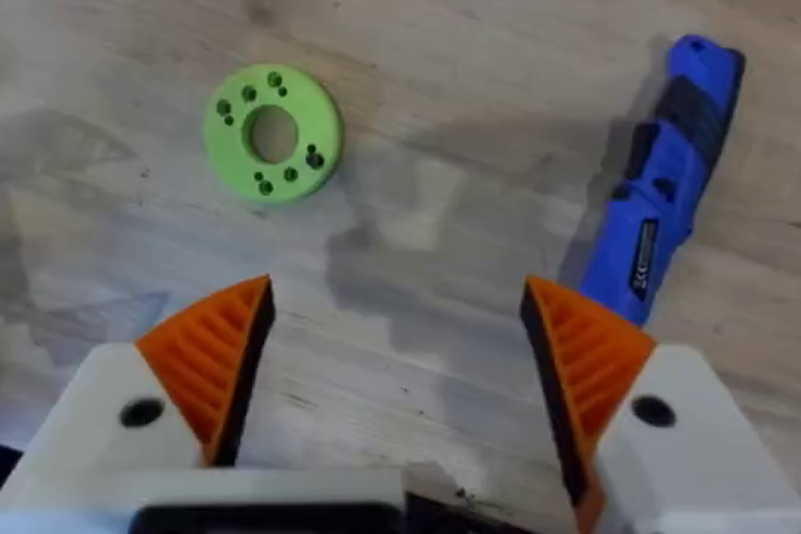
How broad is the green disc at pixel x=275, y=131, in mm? 90 mm
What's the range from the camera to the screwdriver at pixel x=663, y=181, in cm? 33.9 cm
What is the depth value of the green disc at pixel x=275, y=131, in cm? 36.6 cm
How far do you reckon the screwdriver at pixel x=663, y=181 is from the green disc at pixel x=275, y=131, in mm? 253 mm
